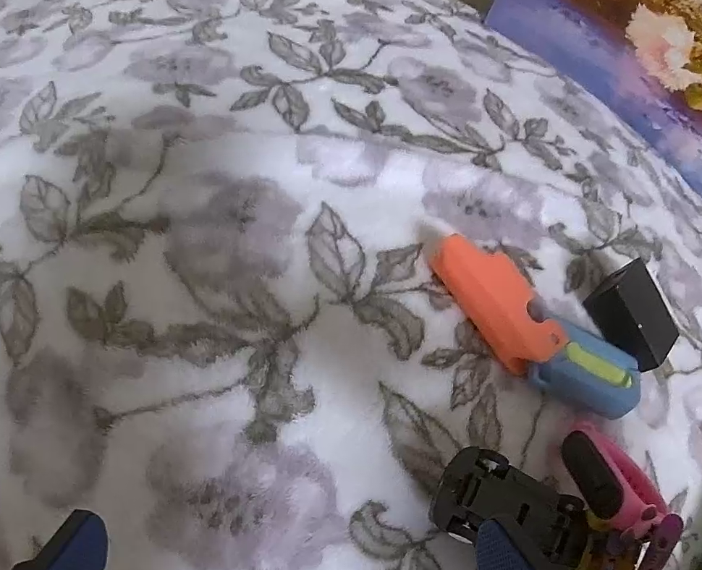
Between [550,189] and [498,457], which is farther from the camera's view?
[550,189]

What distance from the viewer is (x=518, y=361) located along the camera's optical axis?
0.187 meters

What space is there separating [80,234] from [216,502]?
135mm

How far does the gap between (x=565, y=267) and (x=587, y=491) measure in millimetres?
127

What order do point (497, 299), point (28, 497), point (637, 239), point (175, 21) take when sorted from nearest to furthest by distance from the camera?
1. point (28, 497)
2. point (497, 299)
3. point (637, 239)
4. point (175, 21)

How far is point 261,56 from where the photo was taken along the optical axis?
26.6cm

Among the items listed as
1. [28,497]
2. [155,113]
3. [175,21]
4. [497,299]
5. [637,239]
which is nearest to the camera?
[28,497]

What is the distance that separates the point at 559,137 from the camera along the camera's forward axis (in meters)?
0.299

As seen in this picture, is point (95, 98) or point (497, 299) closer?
point (497, 299)

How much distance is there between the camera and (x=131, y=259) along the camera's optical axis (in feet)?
0.584

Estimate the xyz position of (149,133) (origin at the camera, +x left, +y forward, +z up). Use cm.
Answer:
(9.7, 20.0, 8.1)

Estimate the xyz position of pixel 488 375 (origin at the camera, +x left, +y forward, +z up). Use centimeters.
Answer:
(-6.3, 19.2, -3.8)

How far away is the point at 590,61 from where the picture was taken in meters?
0.337

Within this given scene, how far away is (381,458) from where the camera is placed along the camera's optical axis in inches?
6.43

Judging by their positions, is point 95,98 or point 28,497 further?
point 95,98

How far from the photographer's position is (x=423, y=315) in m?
0.197

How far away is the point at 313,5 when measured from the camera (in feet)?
1.036

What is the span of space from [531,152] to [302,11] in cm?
20.1

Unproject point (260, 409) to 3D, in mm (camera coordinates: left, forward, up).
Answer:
(34, 161, -47)

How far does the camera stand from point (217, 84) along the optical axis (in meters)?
0.245

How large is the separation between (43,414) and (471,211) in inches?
8.95

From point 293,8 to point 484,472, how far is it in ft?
1.133

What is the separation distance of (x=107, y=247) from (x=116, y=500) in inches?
4.36
